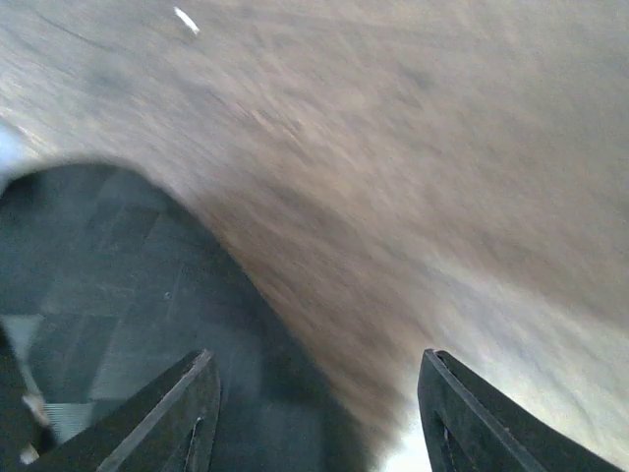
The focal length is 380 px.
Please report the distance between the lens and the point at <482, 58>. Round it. I'd say 13 cm.
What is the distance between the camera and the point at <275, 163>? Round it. I'd say 17 cm.
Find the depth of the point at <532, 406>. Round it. Maybe 13 cm.
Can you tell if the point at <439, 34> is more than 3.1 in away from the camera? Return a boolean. true
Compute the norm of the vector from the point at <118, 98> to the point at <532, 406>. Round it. I'd say 24 cm.
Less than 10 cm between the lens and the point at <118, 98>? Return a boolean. false
